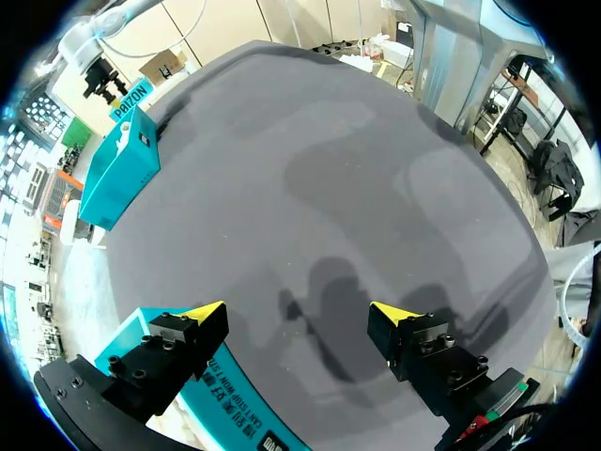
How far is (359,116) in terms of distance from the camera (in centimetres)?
36.2

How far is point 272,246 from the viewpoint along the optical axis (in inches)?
12.24

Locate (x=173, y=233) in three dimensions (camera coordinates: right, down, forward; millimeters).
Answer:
(-268, 8, 363)

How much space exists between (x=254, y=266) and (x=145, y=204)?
38.5 cm

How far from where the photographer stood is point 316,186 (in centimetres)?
32.8

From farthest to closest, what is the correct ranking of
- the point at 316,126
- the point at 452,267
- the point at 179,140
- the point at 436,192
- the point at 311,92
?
1. the point at 179,140
2. the point at 311,92
3. the point at 316,126
4. the point at 436,192
5. the point at 452,267

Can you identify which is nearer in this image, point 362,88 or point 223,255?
point 223,255

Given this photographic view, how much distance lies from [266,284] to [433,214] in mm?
294

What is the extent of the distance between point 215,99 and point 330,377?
0.764 meters

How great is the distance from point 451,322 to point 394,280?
12.9 centimetres

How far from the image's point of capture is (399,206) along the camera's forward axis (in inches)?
11.42

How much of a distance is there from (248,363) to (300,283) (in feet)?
0.529

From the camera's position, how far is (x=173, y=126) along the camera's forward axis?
20.13 inches

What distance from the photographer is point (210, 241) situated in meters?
0.337

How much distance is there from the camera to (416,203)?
285mm

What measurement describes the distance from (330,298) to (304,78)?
0.555m

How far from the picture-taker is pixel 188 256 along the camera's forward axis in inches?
13.31

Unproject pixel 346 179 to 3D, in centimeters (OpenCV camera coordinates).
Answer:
(7.9, -8.4, 32.2)

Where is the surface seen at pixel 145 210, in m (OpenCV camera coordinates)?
(-0.409, -0.050, 0.411)

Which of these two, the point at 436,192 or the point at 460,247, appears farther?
the point at 436,192

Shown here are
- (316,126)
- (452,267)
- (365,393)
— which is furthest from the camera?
(316,126)

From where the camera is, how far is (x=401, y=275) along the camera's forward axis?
259 mm
